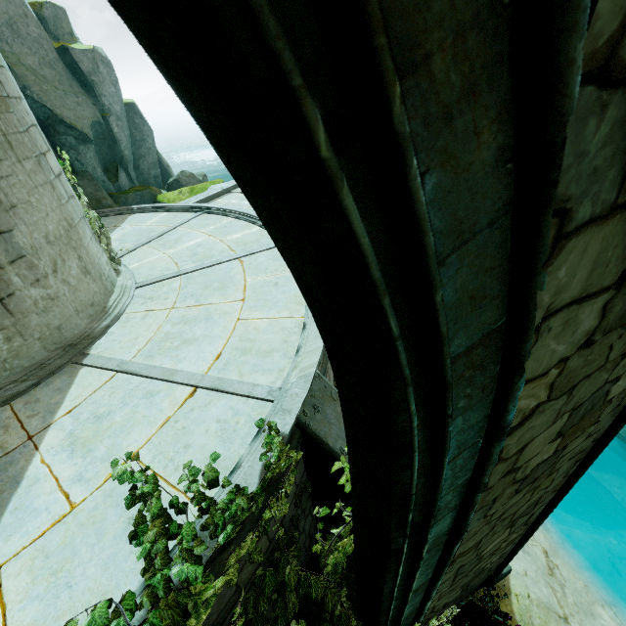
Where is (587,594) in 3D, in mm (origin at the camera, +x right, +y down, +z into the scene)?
(5177, 5306, 5906)

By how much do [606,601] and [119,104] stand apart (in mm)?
21678

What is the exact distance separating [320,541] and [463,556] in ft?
5.15

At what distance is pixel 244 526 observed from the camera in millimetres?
2973

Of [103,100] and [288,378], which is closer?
[288,378]

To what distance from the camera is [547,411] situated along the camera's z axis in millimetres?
1408

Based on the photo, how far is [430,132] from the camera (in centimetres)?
48

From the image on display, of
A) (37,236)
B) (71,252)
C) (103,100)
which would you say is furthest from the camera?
(103,100)

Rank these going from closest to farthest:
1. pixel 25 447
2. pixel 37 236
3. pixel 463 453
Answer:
1. pixel 463 453
2. pixel 25 447
3. pixel 37 236

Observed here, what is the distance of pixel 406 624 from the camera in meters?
3.54

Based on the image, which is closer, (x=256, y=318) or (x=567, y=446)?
(x=567, y=446)

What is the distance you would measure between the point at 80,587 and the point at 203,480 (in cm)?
127

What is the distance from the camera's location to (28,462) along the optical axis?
3789 mm

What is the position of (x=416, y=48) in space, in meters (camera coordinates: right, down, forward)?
(0.13, -0.34, 0.41)

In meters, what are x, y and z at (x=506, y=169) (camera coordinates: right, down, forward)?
(0.37, -0.27, 0.60)

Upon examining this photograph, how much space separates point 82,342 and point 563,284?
21.8 ft

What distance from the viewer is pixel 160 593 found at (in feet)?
7.83

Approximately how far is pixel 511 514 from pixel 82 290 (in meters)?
6.90

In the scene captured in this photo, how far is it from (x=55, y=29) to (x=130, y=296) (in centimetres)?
1250

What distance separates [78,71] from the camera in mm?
11812

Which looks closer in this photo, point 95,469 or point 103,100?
point 95,469

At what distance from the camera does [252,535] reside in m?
3.14

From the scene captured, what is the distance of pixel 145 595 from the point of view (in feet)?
7.83
